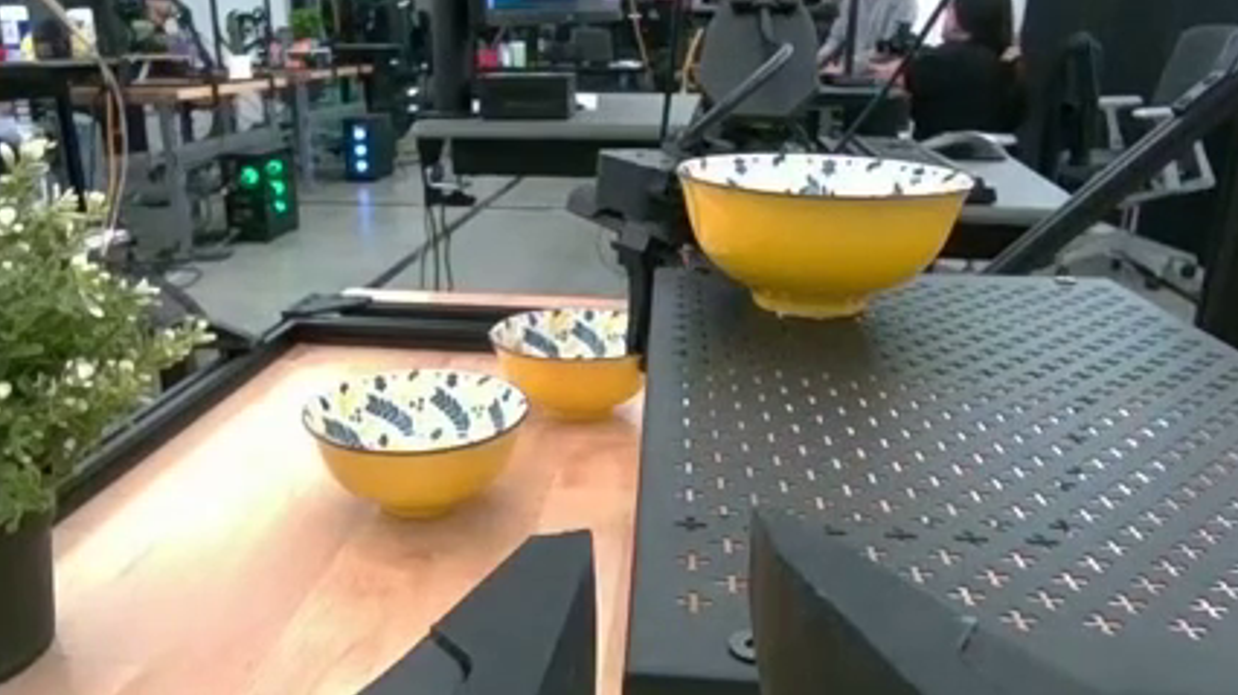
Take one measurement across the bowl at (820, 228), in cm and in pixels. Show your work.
True span ≈ 10.5 cm
Edges: (696, 236), (948, 236)
Apparent span = 948 − 696 = 252 px
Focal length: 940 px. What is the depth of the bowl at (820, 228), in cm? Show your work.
Distance from the camera = focal length × true span ÷ apparent span = 940 × 10.5 ÷ 252 = 39.2 cm
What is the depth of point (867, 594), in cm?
8.0
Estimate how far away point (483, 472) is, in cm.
49.7
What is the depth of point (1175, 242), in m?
0.697
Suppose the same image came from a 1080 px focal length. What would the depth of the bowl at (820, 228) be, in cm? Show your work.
Distance from the camera = focal length × true span ÷ apparent span = 1080 × 10.5 ÷ 252 = 45.0 cm
